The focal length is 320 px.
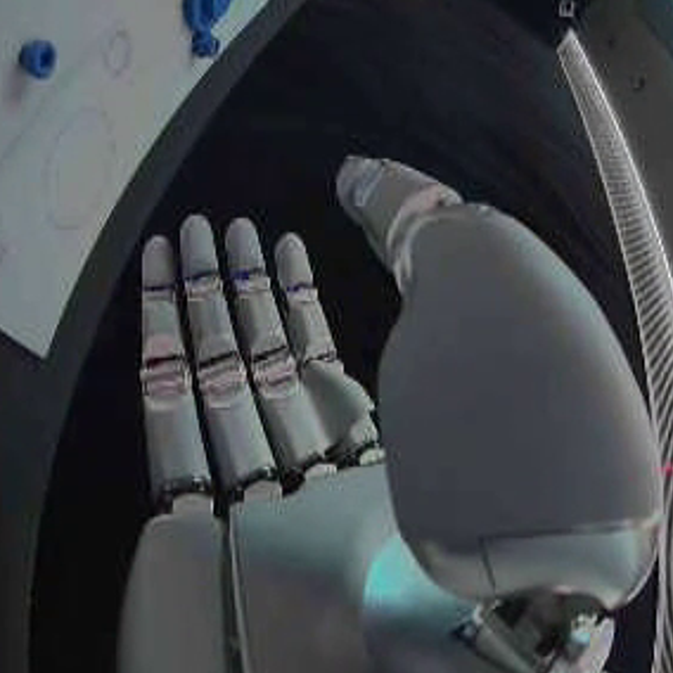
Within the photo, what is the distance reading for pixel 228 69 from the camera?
32.5 centimetres

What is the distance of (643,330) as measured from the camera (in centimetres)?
102.2

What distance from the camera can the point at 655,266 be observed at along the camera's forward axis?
3.332 feet

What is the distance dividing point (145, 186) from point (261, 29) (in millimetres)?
255

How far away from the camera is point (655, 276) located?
100.9 centimetres

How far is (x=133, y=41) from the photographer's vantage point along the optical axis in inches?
5.87

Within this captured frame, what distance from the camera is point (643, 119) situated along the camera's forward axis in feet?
3.768

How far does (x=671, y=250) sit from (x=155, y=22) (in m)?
1.891

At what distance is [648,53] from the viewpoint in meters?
1.083

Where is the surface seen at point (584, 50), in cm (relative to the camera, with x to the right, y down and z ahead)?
(205.8, -190.9, 170.1)

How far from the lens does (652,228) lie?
1053 millimetres

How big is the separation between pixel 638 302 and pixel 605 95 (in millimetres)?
1394

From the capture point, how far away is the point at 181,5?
0.173 meters

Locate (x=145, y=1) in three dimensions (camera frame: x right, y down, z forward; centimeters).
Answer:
(-13.0, -15.9, 13.8)

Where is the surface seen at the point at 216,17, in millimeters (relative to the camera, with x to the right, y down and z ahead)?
(-106, -197, 198)
